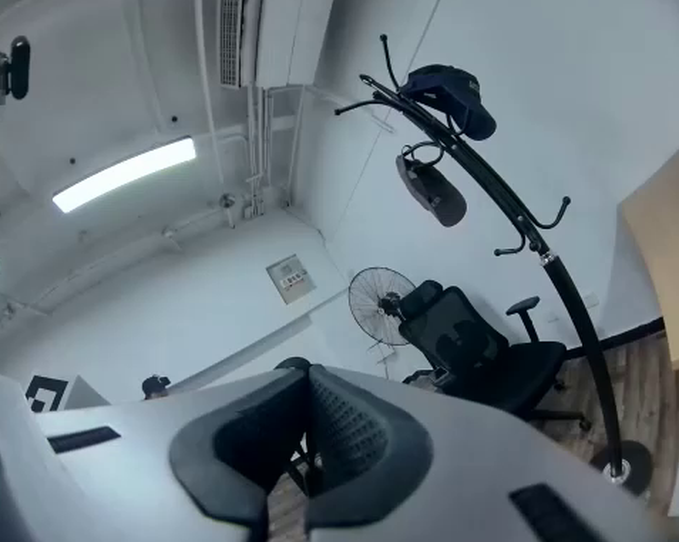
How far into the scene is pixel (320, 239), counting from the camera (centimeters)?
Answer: 320.8 centimeters
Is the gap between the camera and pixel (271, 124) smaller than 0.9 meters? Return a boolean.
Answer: false
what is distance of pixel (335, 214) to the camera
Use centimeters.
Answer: 269.7 centimeters
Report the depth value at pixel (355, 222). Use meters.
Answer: 2.470 meters
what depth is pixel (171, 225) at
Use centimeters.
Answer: 225.3 centimeters
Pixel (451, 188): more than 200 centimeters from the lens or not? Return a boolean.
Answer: false
